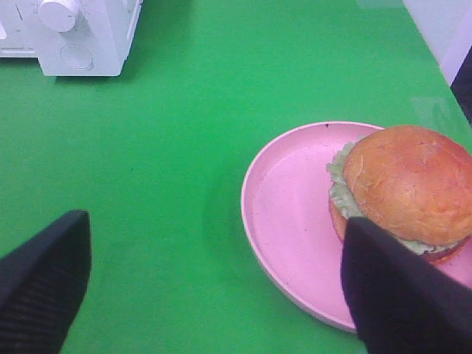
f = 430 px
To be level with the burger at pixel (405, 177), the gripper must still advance 7.3 in.
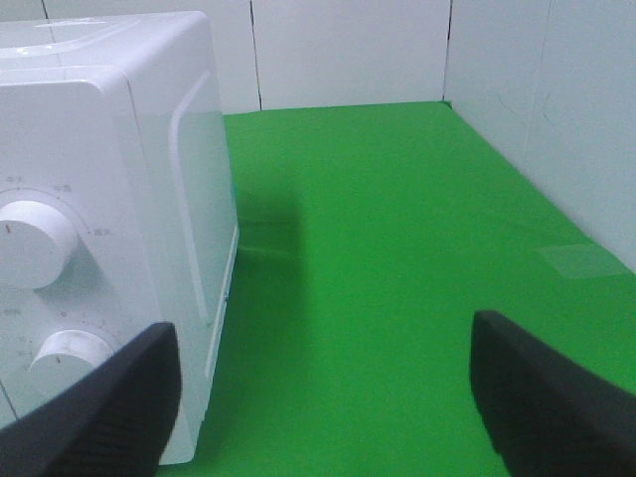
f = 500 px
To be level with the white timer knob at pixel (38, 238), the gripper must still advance 3.9 in.
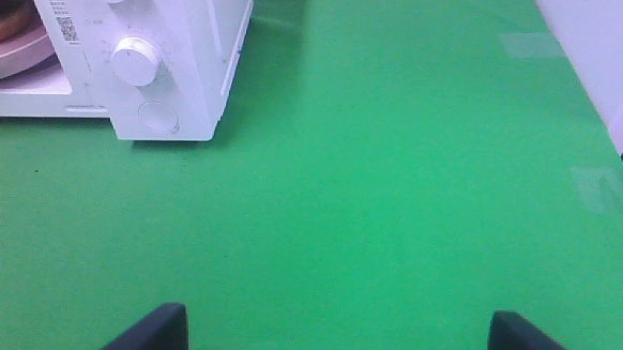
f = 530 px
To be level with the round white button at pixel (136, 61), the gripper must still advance 13.8 in.
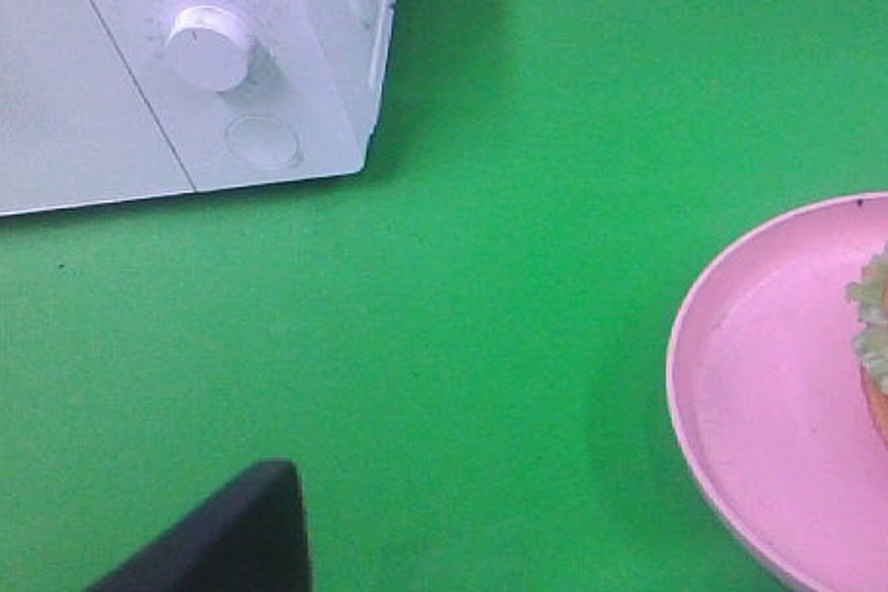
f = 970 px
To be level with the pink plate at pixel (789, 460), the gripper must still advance 9.3 in.
